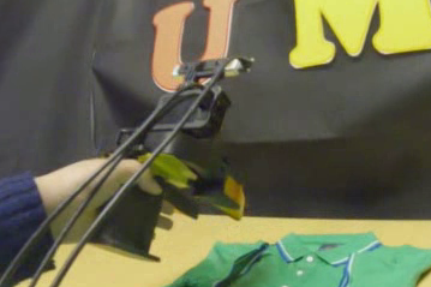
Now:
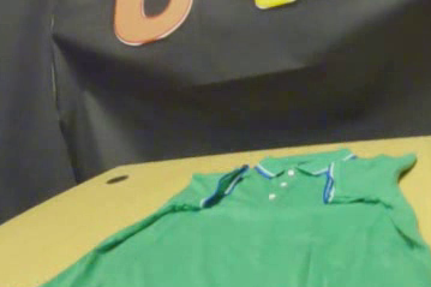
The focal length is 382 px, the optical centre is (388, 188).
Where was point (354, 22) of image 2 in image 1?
[391, 92]
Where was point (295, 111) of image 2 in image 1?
[328, 180]
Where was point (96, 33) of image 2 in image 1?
[135, 73]
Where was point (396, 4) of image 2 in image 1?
out of view
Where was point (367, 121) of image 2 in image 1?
[401, 198]
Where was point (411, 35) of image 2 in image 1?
out of view
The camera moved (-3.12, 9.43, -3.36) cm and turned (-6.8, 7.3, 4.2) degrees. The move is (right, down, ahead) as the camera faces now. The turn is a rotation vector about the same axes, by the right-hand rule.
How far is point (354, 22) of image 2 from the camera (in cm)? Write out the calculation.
In image 1: (391, 92)
Lens distortion: too large to triangulate
Depth by eye ≈ 70.5 cm
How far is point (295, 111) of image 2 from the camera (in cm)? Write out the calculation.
In image 1: (328, 180)
Lens distortion: too large to triangulate
Depth by eye ≈ 81.8 cm
